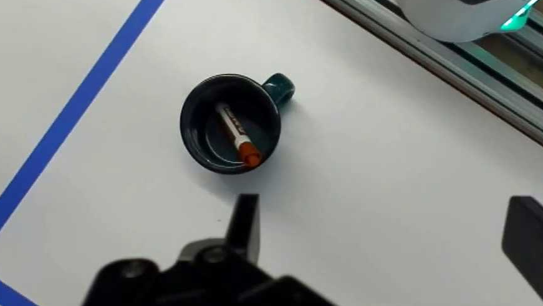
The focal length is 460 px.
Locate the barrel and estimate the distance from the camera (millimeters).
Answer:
(231, 122), 500 millimeters

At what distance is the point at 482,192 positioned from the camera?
0.55 metres

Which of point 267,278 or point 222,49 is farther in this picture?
point 222,49

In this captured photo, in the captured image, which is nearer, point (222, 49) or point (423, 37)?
point (423, 37)

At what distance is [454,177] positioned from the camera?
1.796 feet

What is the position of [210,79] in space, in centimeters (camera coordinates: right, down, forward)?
(-6.2, -7.4, 47.0)

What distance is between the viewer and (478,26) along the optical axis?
488mm

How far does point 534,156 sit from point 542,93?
7.8cm

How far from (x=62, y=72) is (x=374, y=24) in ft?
1.26

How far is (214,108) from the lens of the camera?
1.756 ft

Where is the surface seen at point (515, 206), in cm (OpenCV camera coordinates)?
(8.2, 1.8, 14.9)

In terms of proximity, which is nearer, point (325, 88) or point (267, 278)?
point (267, 278)

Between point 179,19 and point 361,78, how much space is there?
0.24 metres

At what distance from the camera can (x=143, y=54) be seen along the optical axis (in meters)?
0.57

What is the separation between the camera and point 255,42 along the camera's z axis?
1.858 ft

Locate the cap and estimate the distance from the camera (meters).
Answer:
(249, 154), 0.451 meters

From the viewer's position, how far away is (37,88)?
22.42 inches

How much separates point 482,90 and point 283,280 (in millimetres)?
509

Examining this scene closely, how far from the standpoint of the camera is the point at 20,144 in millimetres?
566
